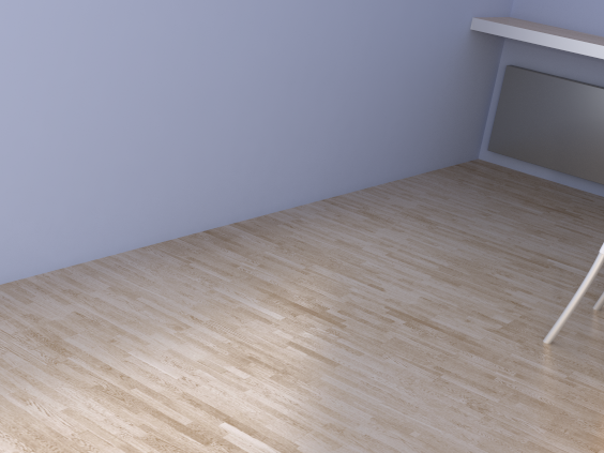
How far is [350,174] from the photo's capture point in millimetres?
4651

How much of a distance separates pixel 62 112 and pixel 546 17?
3232mm

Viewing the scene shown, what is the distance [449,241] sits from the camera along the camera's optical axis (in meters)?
4.21

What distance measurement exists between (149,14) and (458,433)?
1738 mm

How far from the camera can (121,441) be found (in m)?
2.34

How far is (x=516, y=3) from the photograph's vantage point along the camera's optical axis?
548 centimetres

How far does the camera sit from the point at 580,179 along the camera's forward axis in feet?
17.8

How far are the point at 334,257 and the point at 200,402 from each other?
1.34 meters

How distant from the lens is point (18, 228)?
122 inches

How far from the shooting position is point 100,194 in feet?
11.0

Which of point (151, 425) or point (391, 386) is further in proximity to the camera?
point (391, 386)

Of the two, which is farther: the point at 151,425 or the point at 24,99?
the point at 24,99

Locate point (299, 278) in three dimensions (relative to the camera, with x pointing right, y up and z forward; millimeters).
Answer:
(-10, -196, 3530)

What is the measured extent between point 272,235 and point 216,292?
699 millimetres

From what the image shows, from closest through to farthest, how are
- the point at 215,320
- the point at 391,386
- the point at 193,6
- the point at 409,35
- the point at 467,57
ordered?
the point at 391,386, the point at 215,320, the point at 193,6, the point at 409,35, the point at 467,57

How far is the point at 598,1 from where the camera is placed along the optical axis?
5.20m

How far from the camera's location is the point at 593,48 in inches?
189

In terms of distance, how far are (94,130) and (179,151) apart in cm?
45

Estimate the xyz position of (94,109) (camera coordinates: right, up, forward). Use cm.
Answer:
(-69, 39, 321)

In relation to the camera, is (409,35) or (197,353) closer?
(197,353)

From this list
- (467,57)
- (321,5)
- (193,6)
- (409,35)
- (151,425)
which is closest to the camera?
(151,425)

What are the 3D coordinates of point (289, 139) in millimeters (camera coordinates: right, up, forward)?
(-54, 375, 4155)

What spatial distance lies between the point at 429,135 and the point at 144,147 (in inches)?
85.0
